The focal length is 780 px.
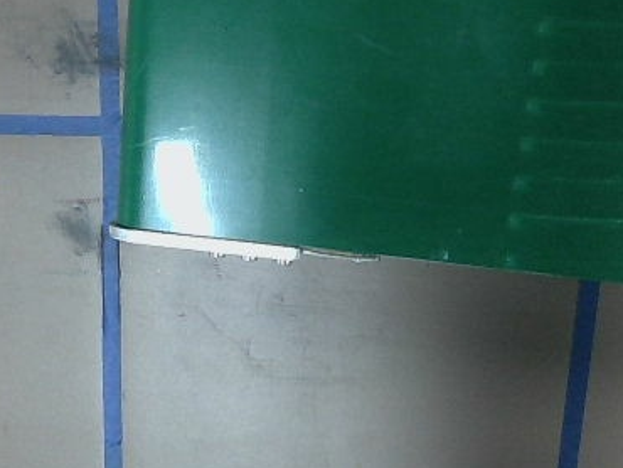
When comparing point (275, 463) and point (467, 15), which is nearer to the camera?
point (467, 15)

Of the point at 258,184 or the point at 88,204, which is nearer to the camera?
the point at 258,184

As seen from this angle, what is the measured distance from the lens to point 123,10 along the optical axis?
0.38m

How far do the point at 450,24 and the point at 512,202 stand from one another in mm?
74

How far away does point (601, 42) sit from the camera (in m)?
0.31

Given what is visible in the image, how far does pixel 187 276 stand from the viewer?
400 millimetres

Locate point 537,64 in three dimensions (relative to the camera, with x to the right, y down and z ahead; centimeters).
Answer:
(8.8, -6.6, 31.0)

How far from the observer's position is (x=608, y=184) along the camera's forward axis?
316 millimetres

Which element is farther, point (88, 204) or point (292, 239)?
point (88, 204)

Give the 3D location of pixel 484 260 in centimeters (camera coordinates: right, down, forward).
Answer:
(7.0, 1.1, 32.0)

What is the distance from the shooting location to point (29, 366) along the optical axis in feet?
1.36

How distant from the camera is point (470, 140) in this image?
1.031ft

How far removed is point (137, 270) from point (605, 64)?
9.40 inches

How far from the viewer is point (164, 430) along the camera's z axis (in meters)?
0.42

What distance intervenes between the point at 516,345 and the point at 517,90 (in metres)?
0.15

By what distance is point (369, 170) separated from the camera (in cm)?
31.7

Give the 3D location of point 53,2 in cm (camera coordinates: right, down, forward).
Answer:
(-12.7, -11.4, 37.7)

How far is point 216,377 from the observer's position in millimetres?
411

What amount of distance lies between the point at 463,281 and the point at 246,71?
0.16 metres

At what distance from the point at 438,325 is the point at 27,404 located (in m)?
0.23

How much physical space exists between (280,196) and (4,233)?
6.68 inches
